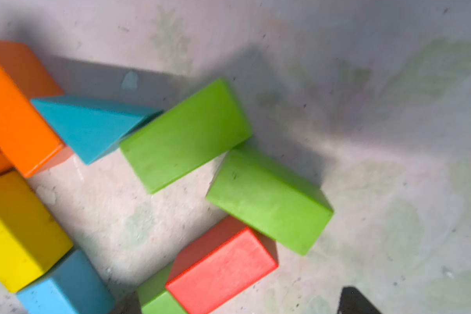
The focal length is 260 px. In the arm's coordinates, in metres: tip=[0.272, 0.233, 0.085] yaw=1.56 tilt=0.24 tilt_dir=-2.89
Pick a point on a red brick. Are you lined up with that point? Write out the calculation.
Red brick: at (221, 268)
Going straight down, the gripper lands at: (239, 227)
Error right in the image: about -0.010 m
Error up in the image: about -0.024 m
Image right, in the arm's axes = (cos(yaw), sin(yaw)) = (cos(1.56), sin(1.56)) = (0.011, 1.000)
Image up, in the arm's axes = (-sin(yaw), cos(yaw)) = (-1.000, 0.011)
Move = error right * image right + error up * image up = -0.010 * (0.011, 1.000) + (-0.024) * (-1.000, 0.011) = (0.024, -0.010) m
Goal = tip + move = (0.272, 0.233) + (0.024, -0.010) = (0.296, 0.223) m
Length of the move = sqrt(0.024^2 + (-0.010)^2) = 0.026 m
Lined up (within 0.02 m)? 0.026 >= 0.02, so no
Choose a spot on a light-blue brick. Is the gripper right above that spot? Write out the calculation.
Light-blue brick: at (68, 300)
Going straight down, the gripper lands at: (239, 227)
Error right in the image: about -0.103 m
Error up in the image: about -0.050 m
Image right, in the arm's axes = (cos(yaw), sin(yaw)) = (cos(1.56), sin(1.56)) = (0.011, 1.000)
Image up, in the arm's axes = (-sin(yaw), cos(yaw)) = (-1.000, 0.011)
Move = error right * image right + error up * image up = -0.103 * (0.011, 1.000) + (-0.050) * (-1.000, 0.011) = (0.049, -0.104) m
Goal = tip + move = (0.272, 0.233) + (0.049, -0.104) = (0.321, 0.129) m
Length of the move = sqrt(0.049^2 + (-0.104)^2) = 0.115 m
Lined up (within 0.02 m)? 0.115 >= 0.02, so no
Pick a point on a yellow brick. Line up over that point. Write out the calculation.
Yellow brick: at (6, 231)
Going straight down, the gripper lands at: (239, 227)
Error right in the image: about -0.131 m
Error up in the image: about -0.006 m
Image right, in the arm's axes = (cos(yaw), sin(yaw)) = (cos(1.56), sin(1.56)) = (0.011, 1.000)
Image up, in the arm's axes = (-sin(yaw), cos(yaw)) = (-1.000, 0.011)
Move = error right * image right + error up * image up = -0.131 * (0.011, 1.000) + (-0.006) * (-1.000, 0.011) = (0.005, -0.131) m
Goal = tip + move = (0.272, 0.233) + (0.005, -0.131) = (0.277, 0.102) m
Length of the move = sqrt(0.005^2 + (-0.131)^2) = 0.131 m
Already lined up (within 0.02 m)? 0.131 >= 0.02, so no
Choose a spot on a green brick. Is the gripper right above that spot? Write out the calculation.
Green brick: at (185, 134)
Going straight down, the gripper lands at: (239, 227)
Error right in the image: about -0.027 m
Error up in the image: about 0.047 m
Image right, in the arm's axes = (cos(yaw), sin(yaw)) = (cos(1.56), sin(1.56)) = (0.011, 1.000)
Image up, in the arm's axes = (-sin(yaw), cos(yaw)) = (-1.000, 0.011)
Move = error right * image right + error up * image up = -0.027 * (0.011, 1.000) + 0.047 * (-1.000, 0.011) = (-0.047, -0.026) m
Goal = tip + move = (0.272, 0.233) + (-0.047, -0.026) = (0.225, 0.207) m
Length of the move = sqrt((-0.047)^2 + (-0.026)^2) = 0.054 m
Lined up (within 0.02 m)? 0.054 >= 0.02, so no
